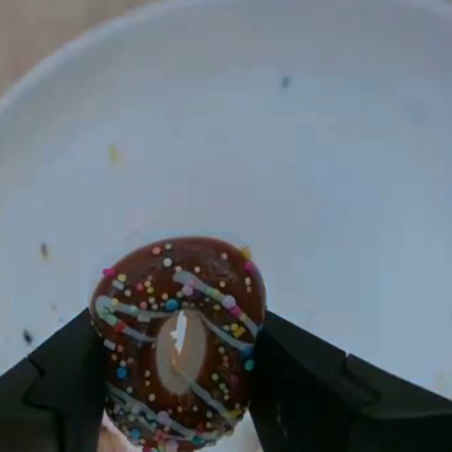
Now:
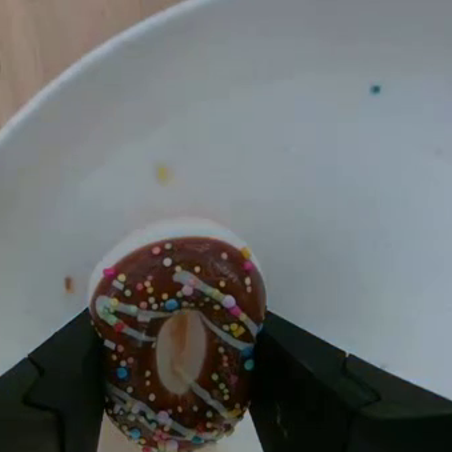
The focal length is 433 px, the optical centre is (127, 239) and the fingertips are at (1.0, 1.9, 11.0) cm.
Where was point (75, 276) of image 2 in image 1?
[49, 243]
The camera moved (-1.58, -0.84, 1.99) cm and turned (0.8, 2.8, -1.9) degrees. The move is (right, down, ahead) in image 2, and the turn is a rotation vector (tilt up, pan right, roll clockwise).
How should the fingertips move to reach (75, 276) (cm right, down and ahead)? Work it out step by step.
In image 1: (49, 243)
Lens distortion: small
Without the rotation = (49, 243) rotated by (-0.8, -2.8, 1.9) degrees = (27, 246)
Disparity in x = 27 - 75 = -48 px
Pixels from centre = 27 - 127 = -100 px
Depth = (focal length * move right - pixels from centre * move ahead) / disparity = (433 * (-1.58) - (-100) * 1.99) / (-48) = (-684.14 - (-199)) / (-48) = -485.14 / (-48) = 10.1 cm
Right of the camera = (x - centre x) * depth / focal length = (75 - 127) * 10.1 / 433 = -1.2 cm
Down from the camera = (y - centre y) * depth / focal length = (276 - 239) * 10.1 / 433 = 0.9 cm
From the fingertips = (right, down, depth) - fingertips = (-1.2, 0.9, 10.1) - (1.0, 1.9, 11.0) = (-2.2, -1.0, -0.9) cm
Is that point where the fingertips would close? maybe
